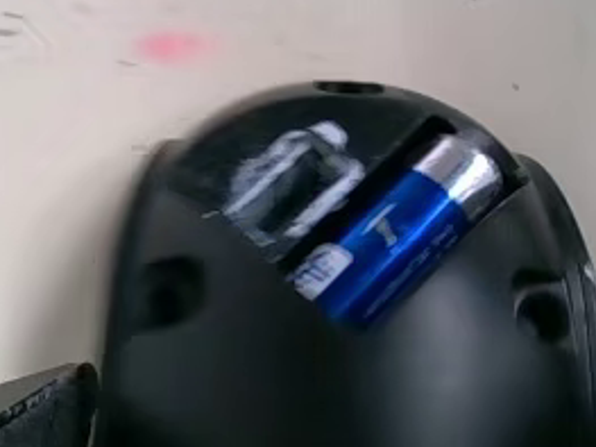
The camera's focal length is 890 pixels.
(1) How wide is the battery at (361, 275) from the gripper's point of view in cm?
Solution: Approximately 1.0 cm
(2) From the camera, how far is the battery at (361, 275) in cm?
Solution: Approximately 10.5 cm
